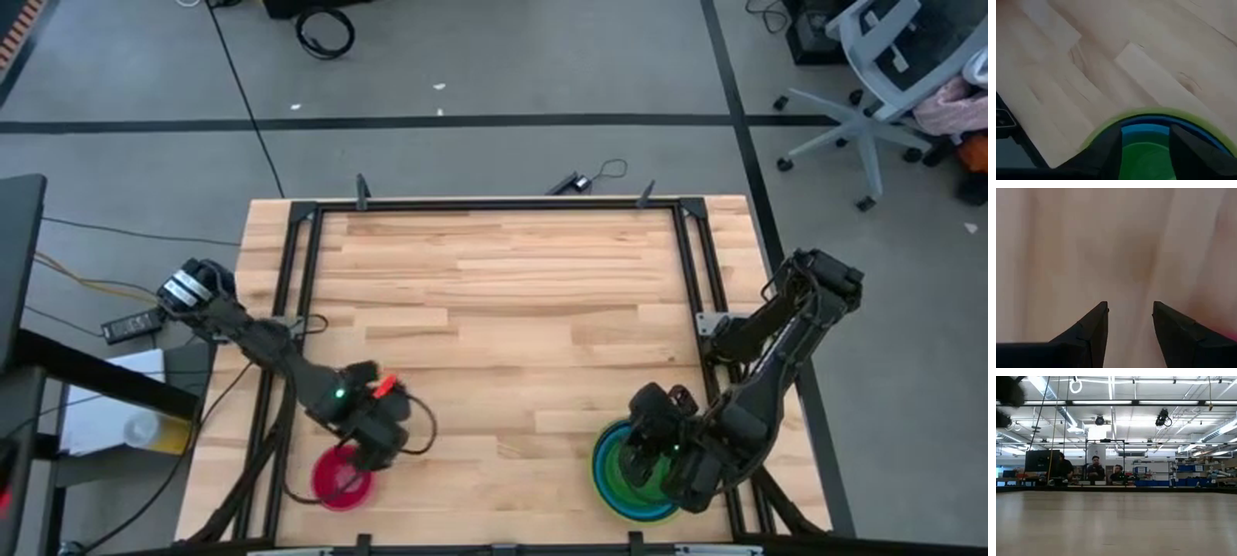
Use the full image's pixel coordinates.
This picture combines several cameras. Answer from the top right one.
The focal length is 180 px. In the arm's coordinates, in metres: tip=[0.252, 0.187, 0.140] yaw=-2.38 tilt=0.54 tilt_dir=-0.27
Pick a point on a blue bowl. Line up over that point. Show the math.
Blue bowl: at (1144, 130)
Where the gripper would land: (1161, 125)
Offset right in the image: about -0.018 m
Offset up in the image: about -0.005 m
Image right, in the arm's axes = (cos(yaw), sin(yaw)) = (cos(-2.38), sin(-2.38)) = (-0.724, -0.690)
Image up, in the arm's axes = (-sin(yaw), cos(yaw)) = (0.690, -0.724)
Move = offset right * image right + offset up * image up = -0.018 * (-0.724, -0.690) + (-0.005) * (0.690, -0.724) = (0.010, 0.016) m
Target = tip + move = (0.252, 0.187) + (0.010, 0.016) = (0.262, 0.203) m
Length of the move = sqrt(0.010^2 + 0.016^2) = 0.019 m
Already lined up (within 0.02 m)? 0.019 < 0.02, so yes
